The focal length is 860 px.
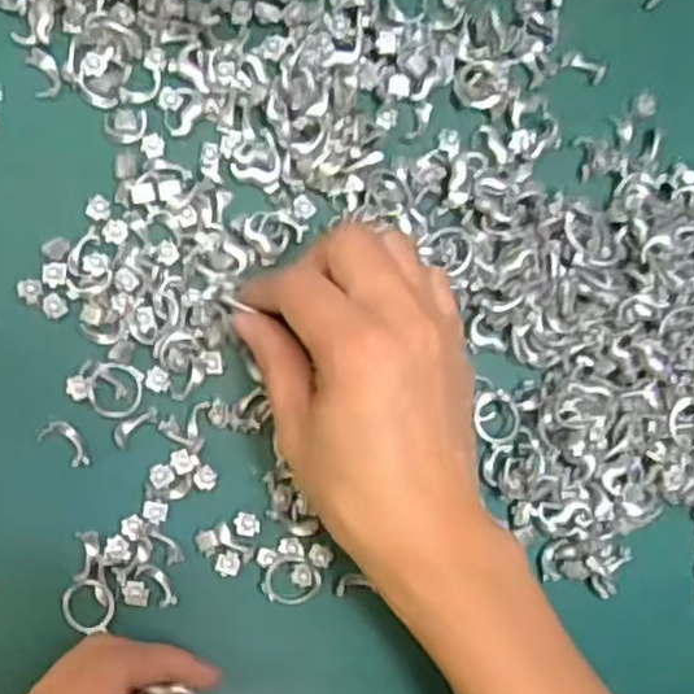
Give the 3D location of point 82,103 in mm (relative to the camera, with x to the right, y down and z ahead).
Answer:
(-104, -92, 346)

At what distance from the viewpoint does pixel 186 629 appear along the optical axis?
1.018ft

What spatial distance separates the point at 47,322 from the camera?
32.1 cm

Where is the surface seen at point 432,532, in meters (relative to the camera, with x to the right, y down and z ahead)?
(0.027, 0.061, 0.283)

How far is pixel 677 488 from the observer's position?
38.9 cm

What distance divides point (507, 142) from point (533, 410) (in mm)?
114

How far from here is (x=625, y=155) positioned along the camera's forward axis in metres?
0.42

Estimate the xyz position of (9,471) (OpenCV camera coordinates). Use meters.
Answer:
(-0.126, 0.045, 0.303)

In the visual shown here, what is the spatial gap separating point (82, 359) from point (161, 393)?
33mm

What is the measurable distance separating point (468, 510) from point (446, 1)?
0.23 meters

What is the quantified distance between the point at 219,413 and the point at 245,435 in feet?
0.04

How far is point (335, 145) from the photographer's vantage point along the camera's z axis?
0.37m

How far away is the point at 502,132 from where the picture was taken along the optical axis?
1.326 feet

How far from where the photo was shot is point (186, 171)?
352 millimetres

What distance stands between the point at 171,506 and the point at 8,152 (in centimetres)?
14.9

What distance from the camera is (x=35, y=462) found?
0.31m

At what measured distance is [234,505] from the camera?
12.90 inches
